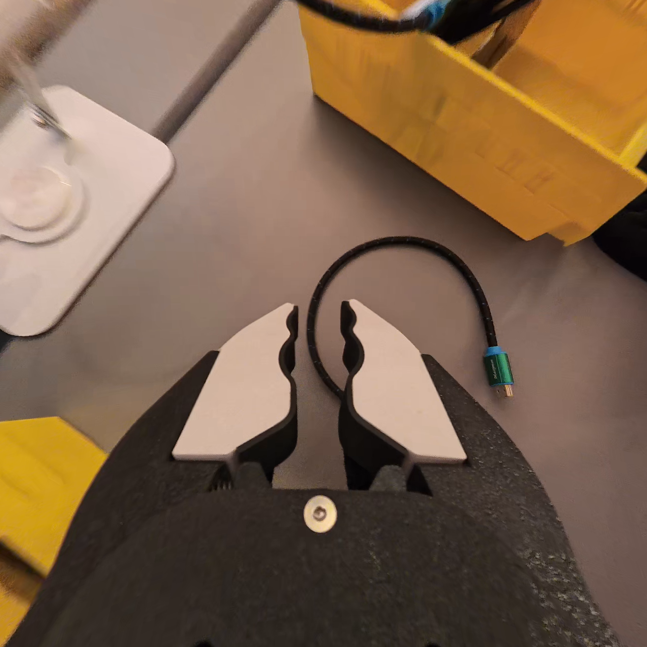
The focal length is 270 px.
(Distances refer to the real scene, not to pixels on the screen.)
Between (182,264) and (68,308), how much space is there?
4.34 inches

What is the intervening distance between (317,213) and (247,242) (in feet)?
0.24

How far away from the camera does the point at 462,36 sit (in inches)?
7.84

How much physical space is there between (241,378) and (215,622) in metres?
0.05

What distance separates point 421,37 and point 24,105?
39.1cm

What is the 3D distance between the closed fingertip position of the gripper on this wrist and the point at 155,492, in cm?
10.4

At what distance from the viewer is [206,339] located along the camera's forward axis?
24.7 centimetres

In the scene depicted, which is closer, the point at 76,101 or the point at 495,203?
the point at 495,203

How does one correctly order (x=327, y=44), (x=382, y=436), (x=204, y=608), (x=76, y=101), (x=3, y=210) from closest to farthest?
(x=204, y=608) → (x=382, y=436) → (x=327, y=44) → (x=3, y=210) → (x=76, y=101)

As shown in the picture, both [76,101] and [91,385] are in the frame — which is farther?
[76,101]

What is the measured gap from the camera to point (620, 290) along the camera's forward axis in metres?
0.25

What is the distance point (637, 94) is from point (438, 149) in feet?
0.73

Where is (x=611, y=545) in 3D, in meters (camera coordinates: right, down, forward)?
(0.233, 0.180, 0.220)

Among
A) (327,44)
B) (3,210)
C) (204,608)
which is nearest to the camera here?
(204,608)

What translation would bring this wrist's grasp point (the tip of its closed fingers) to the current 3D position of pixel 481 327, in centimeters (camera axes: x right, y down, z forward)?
(14.6, 1.2, 10.5)

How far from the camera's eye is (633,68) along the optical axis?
0.842ft

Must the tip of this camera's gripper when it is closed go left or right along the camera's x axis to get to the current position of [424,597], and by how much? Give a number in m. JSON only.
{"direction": "right", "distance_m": 0.016}

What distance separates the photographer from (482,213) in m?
0.27

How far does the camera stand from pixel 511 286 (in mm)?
254

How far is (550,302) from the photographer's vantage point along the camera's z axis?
25.2cm

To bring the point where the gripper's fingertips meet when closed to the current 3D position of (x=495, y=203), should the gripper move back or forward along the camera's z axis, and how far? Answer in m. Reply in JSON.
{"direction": "forward", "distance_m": 0.101}

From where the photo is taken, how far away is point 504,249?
25.9 cm

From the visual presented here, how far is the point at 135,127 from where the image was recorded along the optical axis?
0.900 feet

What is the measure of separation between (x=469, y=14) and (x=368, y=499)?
0.985ft

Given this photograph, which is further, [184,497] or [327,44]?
[327,44]

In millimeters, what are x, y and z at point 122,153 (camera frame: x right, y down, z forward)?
(-200, -170, 270)

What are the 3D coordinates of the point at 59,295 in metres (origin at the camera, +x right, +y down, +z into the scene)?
(-0.242, -0.026, 0.249)
